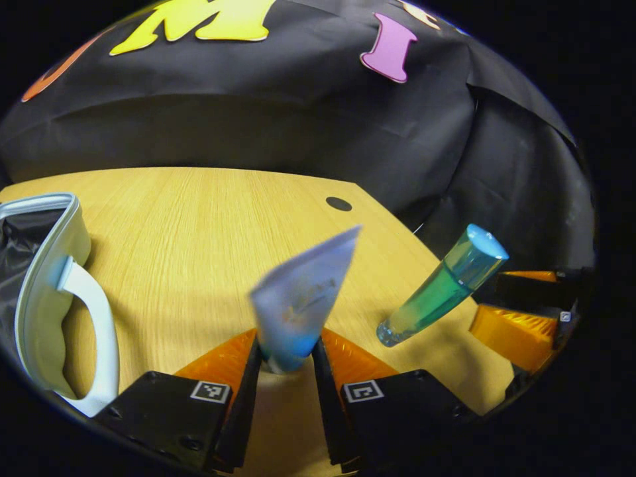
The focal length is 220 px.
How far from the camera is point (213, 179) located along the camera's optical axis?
32.7 centimetres

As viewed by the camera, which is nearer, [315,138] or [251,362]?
[251,362]

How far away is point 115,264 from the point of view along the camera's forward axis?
13.4 cm

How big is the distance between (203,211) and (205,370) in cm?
22.8

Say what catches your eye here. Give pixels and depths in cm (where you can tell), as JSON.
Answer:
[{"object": "open suitcase", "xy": [44, 265]}, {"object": "tube", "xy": [299, 305]}, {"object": "light wooden table", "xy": [200, 218], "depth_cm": 23.3}]

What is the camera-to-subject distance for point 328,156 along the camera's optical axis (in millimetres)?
464

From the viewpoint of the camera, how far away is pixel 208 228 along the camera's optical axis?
0.734 feet

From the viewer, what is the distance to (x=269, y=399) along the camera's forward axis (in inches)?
4.27

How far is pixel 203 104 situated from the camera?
10.70 inches

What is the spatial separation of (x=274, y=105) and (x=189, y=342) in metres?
0.441

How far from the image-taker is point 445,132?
0.464 m

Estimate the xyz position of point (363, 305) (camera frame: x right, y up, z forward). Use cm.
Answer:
(5.0, -8.0, 21.4)

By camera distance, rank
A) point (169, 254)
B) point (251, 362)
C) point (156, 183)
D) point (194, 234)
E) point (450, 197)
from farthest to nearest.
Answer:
point (450, 197) > point (156, 183) > point (194, 234) > point (169, 254) > point (251, 362)

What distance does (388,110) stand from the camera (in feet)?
1.394

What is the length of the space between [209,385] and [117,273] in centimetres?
16.5

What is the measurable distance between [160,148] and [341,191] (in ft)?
1.309

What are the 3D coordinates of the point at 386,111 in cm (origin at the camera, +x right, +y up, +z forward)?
(18.5, 36.0, 42.6)

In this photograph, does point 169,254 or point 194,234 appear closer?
point 169,254
